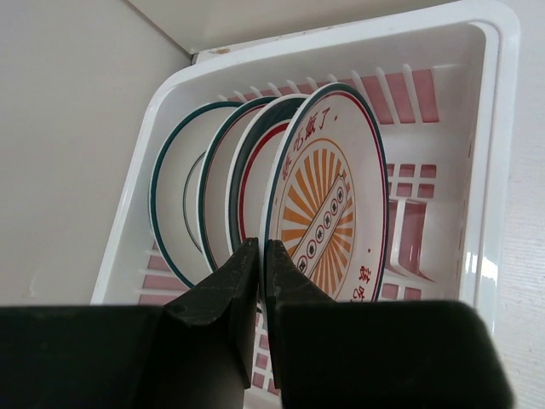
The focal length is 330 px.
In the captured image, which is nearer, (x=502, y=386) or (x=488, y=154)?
(x=502, y=386)

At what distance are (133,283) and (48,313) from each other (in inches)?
12.59

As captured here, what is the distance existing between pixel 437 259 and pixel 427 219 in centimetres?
3.3

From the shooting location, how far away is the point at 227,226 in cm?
20.2

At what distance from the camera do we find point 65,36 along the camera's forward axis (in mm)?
445

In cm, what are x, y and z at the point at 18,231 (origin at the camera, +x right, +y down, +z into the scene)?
(-32.9, 2.8, 42.2)

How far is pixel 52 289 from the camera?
1.522 feet

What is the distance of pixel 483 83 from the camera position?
0.187 meters

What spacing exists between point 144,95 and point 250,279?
53.9 centimetres

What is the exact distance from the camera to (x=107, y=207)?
0.520 meters

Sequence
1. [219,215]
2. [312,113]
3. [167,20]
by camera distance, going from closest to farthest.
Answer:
[312,113] → [219,215] → [167,20]

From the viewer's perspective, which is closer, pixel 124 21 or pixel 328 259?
pixel 328 259

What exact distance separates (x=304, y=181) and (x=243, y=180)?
52 millimetres

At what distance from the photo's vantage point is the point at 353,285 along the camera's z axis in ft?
0.795

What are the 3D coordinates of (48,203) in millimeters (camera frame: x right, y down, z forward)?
(-308, -8, 448)

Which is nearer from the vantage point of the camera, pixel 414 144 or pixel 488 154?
pixel 488 154

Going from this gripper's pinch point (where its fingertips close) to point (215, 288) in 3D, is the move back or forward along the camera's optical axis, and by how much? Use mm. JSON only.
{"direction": "back", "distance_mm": 61}

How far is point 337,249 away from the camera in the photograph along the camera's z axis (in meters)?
0.224

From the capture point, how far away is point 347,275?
9.39 inches

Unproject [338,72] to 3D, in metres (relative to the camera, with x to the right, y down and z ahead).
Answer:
(0.052, -0.112, 0.271)

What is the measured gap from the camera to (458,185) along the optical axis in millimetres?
298

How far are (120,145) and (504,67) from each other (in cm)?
50.9

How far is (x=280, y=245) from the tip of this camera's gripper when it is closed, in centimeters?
2.1

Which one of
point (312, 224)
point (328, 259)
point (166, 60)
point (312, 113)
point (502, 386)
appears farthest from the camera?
point (166, 60)

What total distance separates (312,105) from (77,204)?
442 millimetres

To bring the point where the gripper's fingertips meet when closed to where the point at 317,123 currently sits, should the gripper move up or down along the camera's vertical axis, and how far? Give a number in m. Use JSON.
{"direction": "up", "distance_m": 0.062}

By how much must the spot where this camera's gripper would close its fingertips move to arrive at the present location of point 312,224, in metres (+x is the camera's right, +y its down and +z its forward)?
(0.027, -0.007, 0.042)
